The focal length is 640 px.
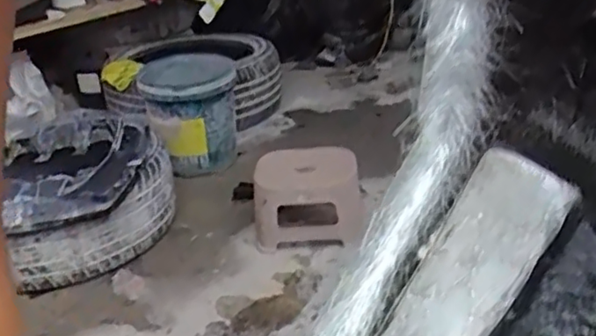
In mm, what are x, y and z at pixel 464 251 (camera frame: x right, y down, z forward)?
(164, 82, 628)

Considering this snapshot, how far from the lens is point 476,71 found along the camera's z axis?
72.7 cm

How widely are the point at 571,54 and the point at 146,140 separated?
1169 mm

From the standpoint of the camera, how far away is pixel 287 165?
1602 millimetres

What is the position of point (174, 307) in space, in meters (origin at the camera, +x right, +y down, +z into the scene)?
(-0.275, 0.310, 1.419)

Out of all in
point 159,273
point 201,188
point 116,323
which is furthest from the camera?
point 201,188

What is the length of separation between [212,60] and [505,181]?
149.0 centimetres

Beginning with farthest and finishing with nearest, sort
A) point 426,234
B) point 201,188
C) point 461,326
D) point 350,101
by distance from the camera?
point 350,101 > point 201,188 > point 426,234 > point 461,326

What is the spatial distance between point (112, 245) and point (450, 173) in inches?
40.35

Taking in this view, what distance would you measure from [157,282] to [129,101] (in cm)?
102.1

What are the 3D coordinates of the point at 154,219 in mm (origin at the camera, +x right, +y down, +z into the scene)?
(-361, 129, 1604)

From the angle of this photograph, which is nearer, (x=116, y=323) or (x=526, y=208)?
(x=526, y=208)

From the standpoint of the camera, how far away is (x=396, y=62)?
267.5cm

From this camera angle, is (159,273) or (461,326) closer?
(461,326)

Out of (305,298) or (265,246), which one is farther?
(265,246)

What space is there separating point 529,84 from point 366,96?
6.133 ft

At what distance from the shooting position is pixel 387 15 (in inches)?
110.06

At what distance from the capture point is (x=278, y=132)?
2322mm

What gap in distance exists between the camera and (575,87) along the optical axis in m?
0.66

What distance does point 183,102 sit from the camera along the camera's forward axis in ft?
6.44

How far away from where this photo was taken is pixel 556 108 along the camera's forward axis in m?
0.66

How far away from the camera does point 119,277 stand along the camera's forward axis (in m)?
1.53

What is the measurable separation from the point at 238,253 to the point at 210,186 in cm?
38.7
